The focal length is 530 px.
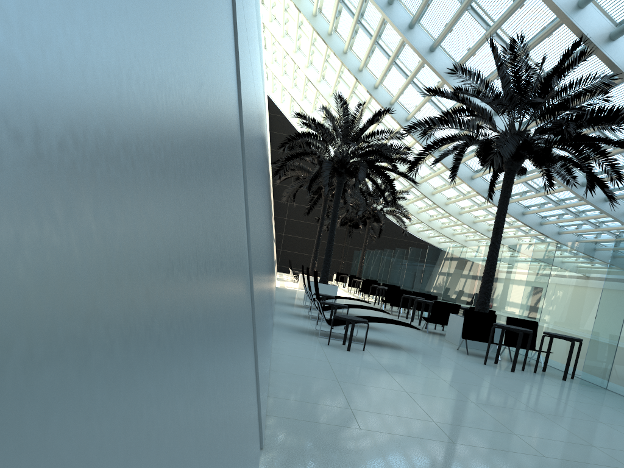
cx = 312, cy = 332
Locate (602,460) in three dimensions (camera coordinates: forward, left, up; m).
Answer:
(4.81, -2.63, -1.16)

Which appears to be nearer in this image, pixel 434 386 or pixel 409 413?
pixel 409 413

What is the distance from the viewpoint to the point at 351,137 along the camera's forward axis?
16618mm

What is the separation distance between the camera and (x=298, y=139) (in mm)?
16958

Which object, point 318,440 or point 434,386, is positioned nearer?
point 318,440

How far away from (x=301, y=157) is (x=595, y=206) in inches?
397

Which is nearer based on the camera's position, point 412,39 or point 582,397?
point 582,397

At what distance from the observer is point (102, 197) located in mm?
597

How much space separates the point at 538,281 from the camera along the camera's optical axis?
468 inches

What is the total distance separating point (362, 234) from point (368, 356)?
34959 millimetres

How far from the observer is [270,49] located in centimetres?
3138

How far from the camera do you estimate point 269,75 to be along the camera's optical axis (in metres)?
38.5

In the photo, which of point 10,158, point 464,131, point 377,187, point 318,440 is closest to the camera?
point 10,158

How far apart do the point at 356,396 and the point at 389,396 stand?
468 millimetres

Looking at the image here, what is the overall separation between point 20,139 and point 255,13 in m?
10.2

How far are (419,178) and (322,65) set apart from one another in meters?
7.86

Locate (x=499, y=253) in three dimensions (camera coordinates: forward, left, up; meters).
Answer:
(14.63, -5.18, 2.19)

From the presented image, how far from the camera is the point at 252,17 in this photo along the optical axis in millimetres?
7188

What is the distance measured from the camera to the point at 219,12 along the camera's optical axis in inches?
89.1

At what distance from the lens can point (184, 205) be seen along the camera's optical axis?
3.69 ft

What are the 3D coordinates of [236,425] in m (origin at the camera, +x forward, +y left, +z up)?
(1.99, 0.28, -0.35)

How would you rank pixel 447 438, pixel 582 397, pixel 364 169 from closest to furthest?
pixel 447 438 → pixel 582 397 → pixel 364 169

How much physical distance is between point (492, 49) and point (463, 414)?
28.8ft
